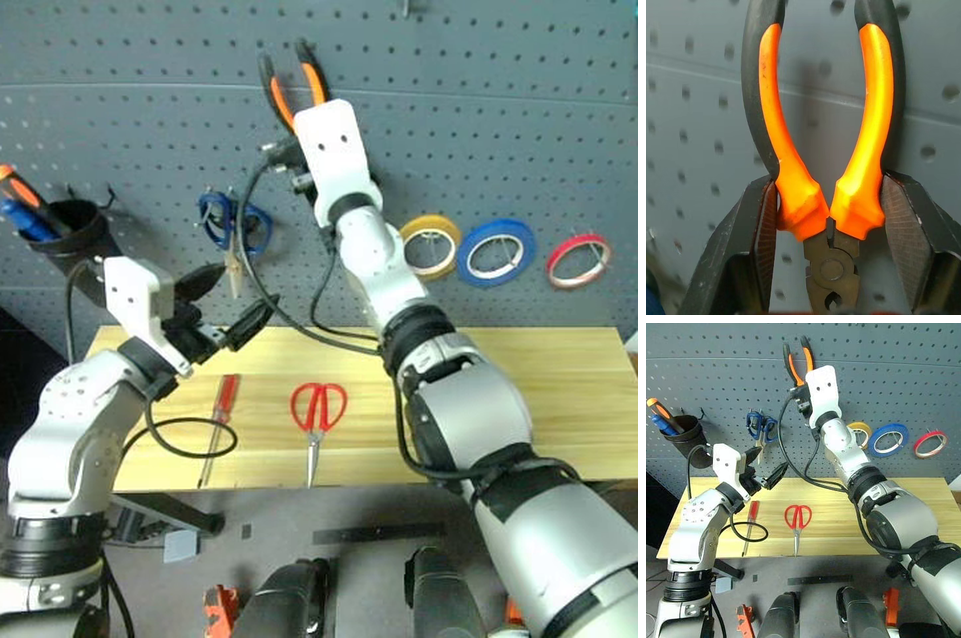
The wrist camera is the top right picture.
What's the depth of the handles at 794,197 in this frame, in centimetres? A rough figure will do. 9 cm
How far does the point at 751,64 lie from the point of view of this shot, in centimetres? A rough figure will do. 8 cm
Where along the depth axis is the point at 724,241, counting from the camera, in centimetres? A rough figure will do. 7 cm
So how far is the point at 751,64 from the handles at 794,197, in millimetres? 46 mm
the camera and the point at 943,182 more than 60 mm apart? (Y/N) Y
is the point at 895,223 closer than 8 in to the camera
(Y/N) Y
